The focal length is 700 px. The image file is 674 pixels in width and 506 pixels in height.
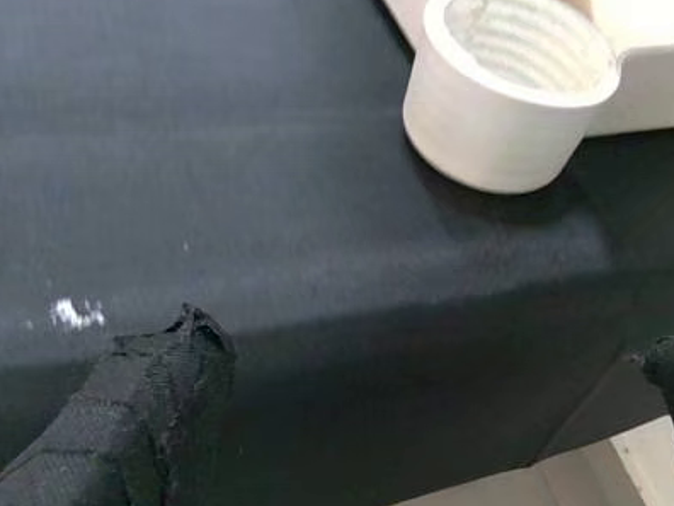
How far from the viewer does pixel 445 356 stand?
0.240m

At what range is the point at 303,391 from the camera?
228 mm

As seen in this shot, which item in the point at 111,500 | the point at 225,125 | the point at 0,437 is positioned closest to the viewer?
the point at 111,500

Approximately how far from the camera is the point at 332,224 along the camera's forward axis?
0.239 meters

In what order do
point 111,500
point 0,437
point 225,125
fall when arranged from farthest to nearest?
point 225,125 → point 0,437 → point 111,500

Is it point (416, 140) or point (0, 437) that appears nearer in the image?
point (0, 437)

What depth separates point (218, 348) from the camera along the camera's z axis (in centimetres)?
9.8

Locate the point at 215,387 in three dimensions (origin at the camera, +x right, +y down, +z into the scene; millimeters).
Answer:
(-17, 19, 97)

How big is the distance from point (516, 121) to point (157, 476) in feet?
0.606

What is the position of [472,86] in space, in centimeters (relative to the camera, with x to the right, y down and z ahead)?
(4.5, -5.5, 22.8)

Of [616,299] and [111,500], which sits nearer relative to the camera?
[111,500]

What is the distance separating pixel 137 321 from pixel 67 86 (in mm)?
101

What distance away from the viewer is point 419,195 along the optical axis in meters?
0.254

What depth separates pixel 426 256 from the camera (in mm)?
237

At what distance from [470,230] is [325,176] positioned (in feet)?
0.183

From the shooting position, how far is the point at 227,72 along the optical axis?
276mm

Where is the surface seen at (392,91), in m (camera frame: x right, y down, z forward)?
(0.023, -0.066, 0.286)

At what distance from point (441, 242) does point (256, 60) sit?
10.8cm

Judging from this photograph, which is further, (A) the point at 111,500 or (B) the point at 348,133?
(B) the point at 348,133

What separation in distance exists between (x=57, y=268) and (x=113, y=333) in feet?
0.093

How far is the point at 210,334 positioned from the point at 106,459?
0.102ft

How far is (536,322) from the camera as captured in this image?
246 mm

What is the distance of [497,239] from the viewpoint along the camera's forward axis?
0.248 metres
